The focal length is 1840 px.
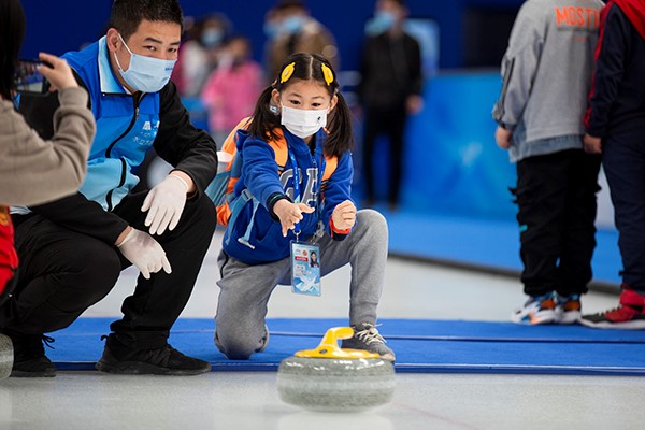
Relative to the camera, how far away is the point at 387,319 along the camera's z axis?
7443 millimetres

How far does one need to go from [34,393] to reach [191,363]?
0.71 meters

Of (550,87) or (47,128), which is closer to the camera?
(47,128)

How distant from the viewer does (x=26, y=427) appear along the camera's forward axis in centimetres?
399

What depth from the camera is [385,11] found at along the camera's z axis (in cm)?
1733

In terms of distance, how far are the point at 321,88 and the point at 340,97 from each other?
0.77 ft

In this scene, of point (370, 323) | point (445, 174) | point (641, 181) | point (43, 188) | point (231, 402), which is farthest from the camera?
point (445, 174)

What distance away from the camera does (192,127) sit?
18.0 ft

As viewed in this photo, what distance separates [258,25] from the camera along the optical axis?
2487 cm

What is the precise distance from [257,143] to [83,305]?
952mm

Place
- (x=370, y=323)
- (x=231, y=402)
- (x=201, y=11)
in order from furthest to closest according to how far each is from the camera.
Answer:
(x=201, y=11), (x=370, y=323), (x=231, y=402)

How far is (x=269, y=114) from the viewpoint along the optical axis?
223 inches

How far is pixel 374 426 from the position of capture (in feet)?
13.5

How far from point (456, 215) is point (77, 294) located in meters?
11.9

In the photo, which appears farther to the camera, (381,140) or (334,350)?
(381,140)

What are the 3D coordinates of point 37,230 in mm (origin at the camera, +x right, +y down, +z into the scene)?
(-765, 42, 4927)

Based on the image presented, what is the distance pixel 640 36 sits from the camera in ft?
23.6

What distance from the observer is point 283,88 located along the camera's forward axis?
18.3 feet

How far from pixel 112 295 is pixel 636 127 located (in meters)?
2.62

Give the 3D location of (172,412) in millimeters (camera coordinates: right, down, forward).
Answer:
(-352, 463, 4320)

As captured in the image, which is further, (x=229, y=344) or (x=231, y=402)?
(x=229, y=344)

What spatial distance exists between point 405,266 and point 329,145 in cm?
581

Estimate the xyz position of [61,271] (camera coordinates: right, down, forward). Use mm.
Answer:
(-676, 146, 4768)
